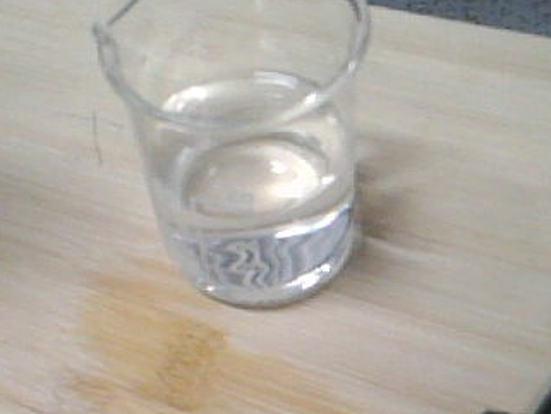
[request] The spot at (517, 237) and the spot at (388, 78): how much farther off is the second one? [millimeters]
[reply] 37 millimeters, approximately.
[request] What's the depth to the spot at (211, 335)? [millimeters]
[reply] Roughly 182 millimeters.
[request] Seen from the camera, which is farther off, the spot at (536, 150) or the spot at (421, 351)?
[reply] That's the spot at (536, 150).
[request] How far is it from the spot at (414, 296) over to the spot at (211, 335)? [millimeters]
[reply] Just about 45 millimeters.
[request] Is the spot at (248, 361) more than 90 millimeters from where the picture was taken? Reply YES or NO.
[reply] YES.
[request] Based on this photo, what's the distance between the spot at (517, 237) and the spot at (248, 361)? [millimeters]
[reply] It comes to 68 millimeters.
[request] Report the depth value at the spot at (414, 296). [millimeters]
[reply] Depth: 186 millimeters.
